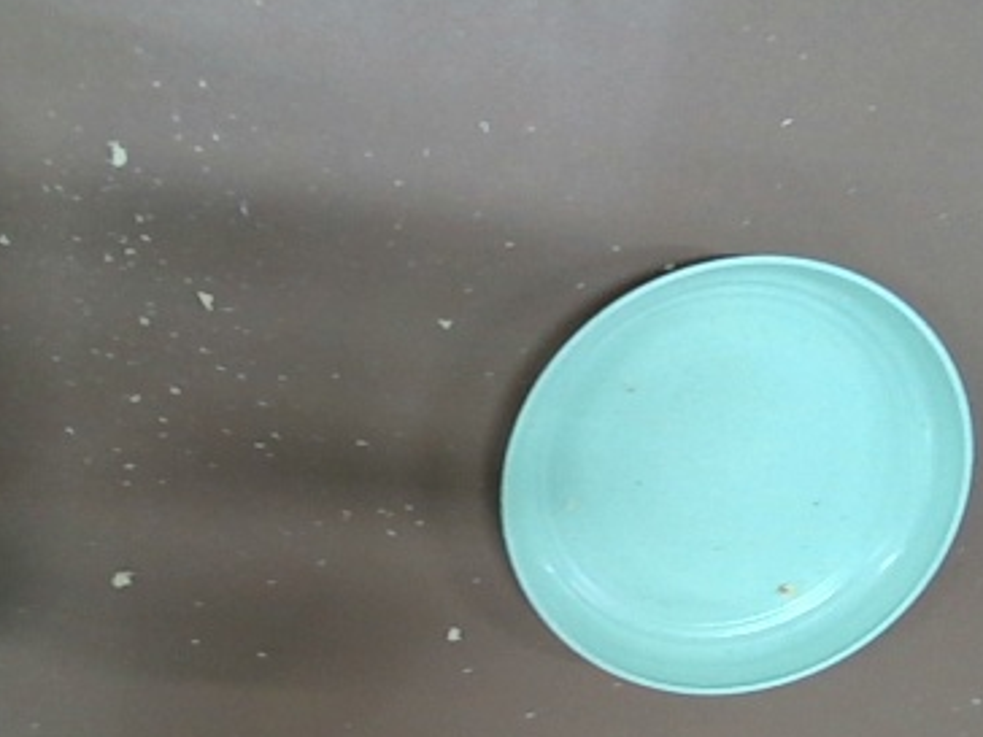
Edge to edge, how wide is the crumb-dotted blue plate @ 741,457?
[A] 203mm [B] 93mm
A
